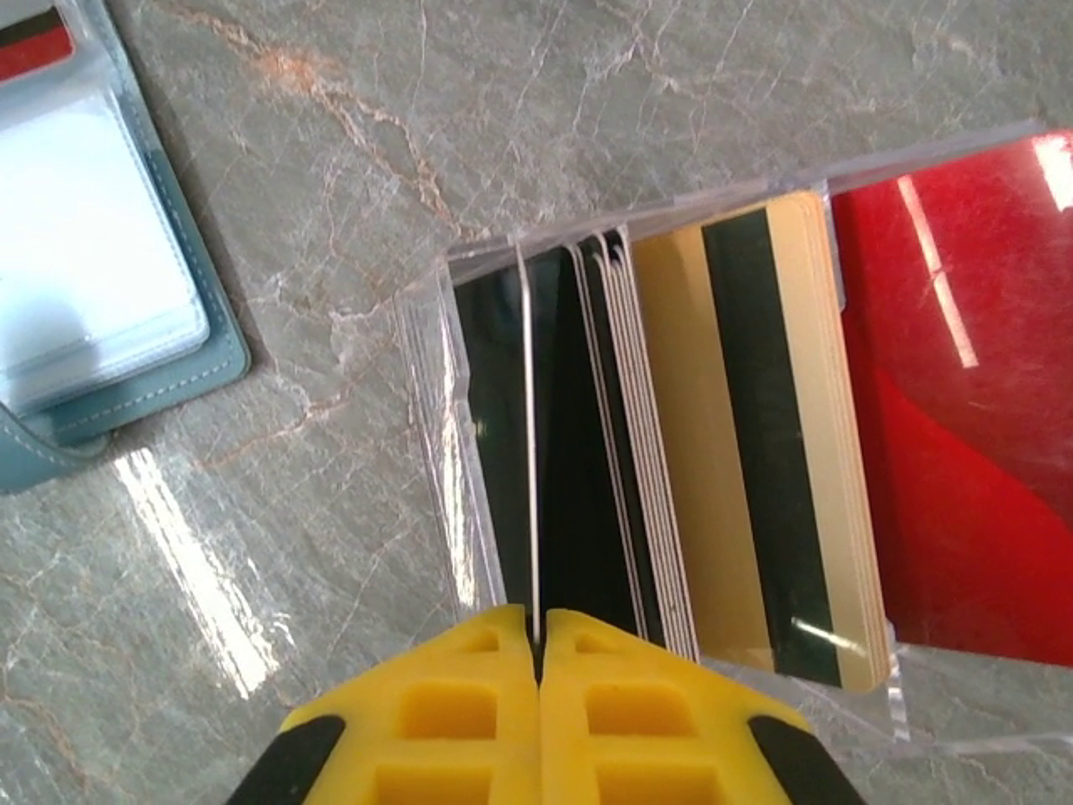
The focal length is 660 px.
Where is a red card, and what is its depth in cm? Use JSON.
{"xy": [956, 403], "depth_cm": 10.7}
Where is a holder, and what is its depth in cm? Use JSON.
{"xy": [202, 319], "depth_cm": 15.6}
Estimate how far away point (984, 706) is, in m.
0.173
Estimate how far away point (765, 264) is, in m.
0.110
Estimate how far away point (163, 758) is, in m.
0.172
